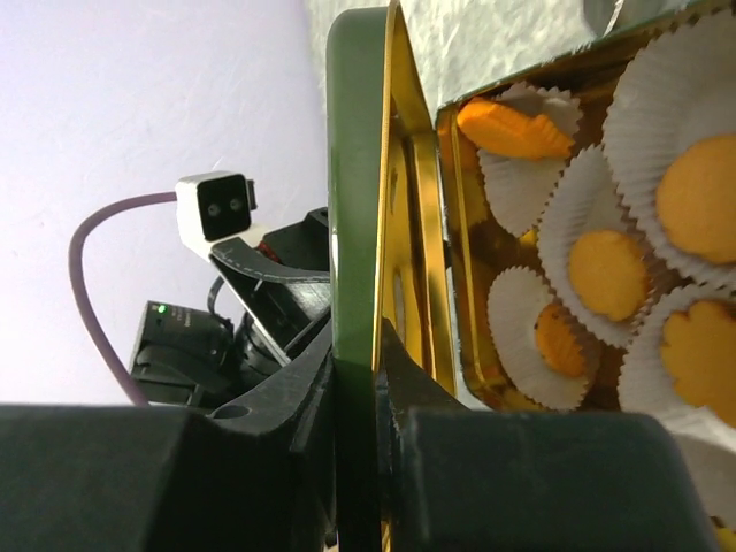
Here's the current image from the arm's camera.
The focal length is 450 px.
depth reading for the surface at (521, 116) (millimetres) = 219
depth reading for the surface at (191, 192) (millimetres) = 296
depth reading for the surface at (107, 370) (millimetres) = 663
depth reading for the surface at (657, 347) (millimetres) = 178
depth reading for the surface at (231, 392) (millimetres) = 327
